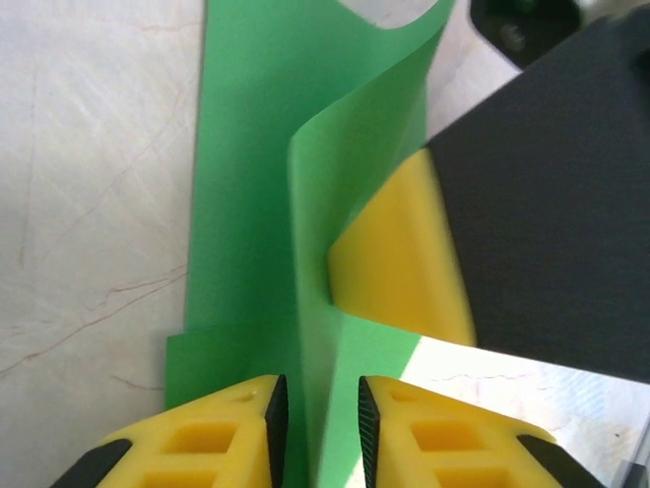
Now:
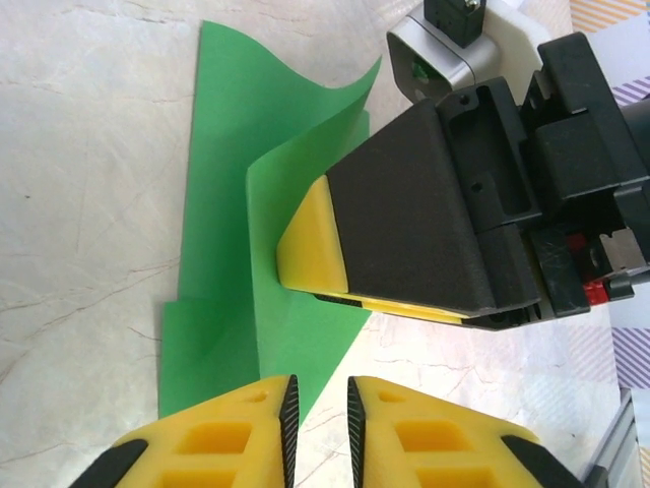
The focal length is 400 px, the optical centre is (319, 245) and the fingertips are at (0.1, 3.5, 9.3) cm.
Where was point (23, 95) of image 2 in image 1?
out of view
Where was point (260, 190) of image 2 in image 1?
[309, 171]
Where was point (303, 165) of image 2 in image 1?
[363, 133]
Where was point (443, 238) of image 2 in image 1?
out of view
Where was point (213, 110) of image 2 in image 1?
[232, 47]
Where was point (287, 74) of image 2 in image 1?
[330, 4]
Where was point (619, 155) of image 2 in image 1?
out of view
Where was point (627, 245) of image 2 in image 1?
out of view
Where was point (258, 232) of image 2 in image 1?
[306, 234]
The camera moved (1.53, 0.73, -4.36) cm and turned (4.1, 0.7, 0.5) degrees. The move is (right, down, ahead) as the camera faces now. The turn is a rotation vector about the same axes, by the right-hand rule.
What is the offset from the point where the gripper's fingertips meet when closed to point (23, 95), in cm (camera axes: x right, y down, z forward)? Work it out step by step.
In image 1: out of view, so can't triangulate
Estimated depth ≈ 10.7 cm
Right of the camera = (x − centre x) × depth / focal length = (23 − 319) × 10.7 / 400 = -7.9 cm
Down from the camera = (y − centre y) × depth / focal length = (95 − 245) × 10.7 / 400 = -4.0 cm
From the fingertips = (right, down, depth) − fingertips = (-7.9, -4.0, 10.7) − (0.1, 3.5, 9.3) = (-8.0, -7.5, 1.4) cm
Between the fingers? no
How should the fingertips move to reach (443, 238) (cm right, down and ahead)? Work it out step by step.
In image 1: out of view, so can't triangulate
Estimated depth ≈ 10.0 cm
Right of the camera = (x − centre x) × depth / focal length = (443 − 319) × 10.0 / 400 = 3.1 cm
Down from the camera = (y − centre y) × depth / focal length = (238 − 245) × 10.0 / 400 = -0.2 cm
From the fingertips = (right, down, depth) − fingertips = (3.1, -0.2, 10.0) − (0.1, 3.5, 9.3) = (3.0, -3.7, 0.7) cm
Between the fingers? no
